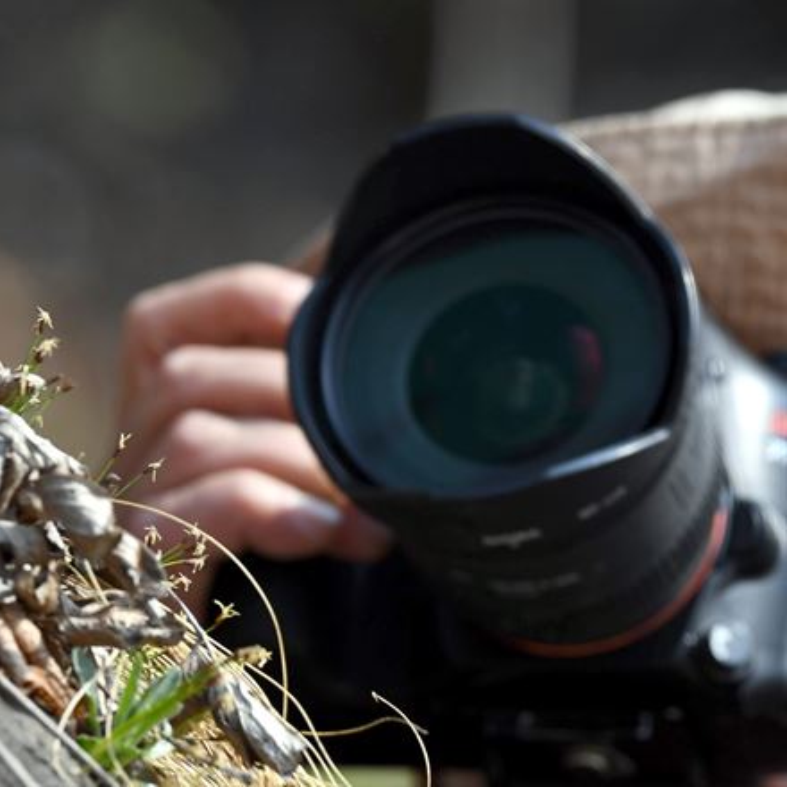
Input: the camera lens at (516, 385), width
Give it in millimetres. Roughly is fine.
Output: 88
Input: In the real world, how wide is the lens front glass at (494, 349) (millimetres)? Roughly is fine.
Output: 77
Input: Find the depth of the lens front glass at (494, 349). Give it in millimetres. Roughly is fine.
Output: 620
